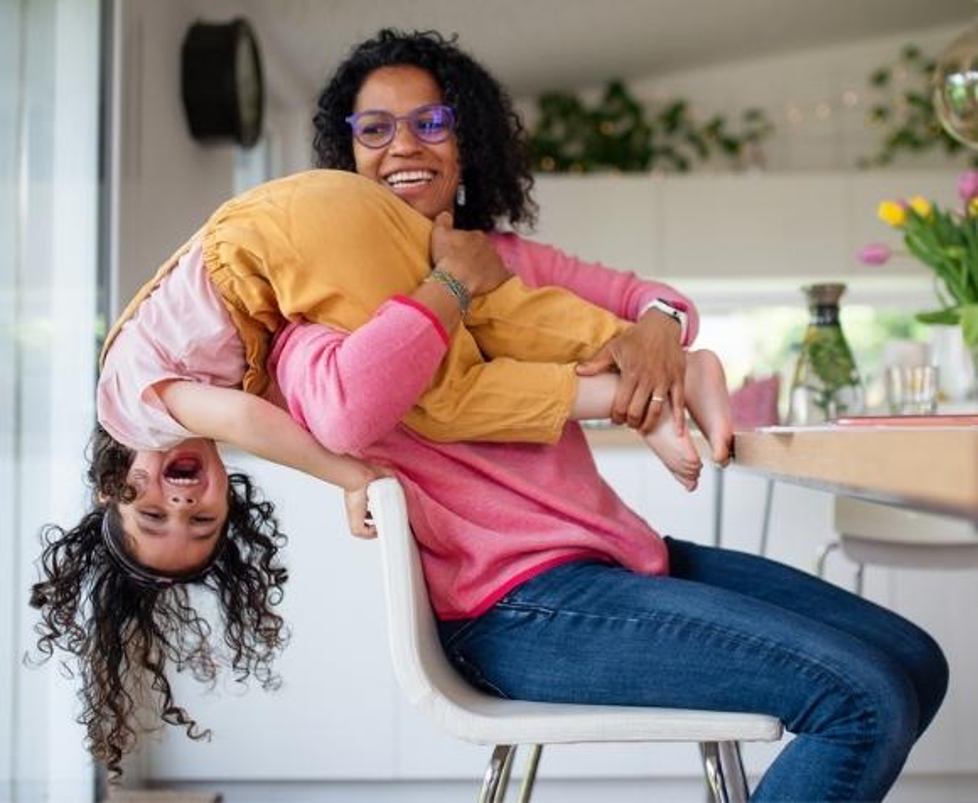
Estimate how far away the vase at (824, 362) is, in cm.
192.3
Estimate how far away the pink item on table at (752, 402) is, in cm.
219.7
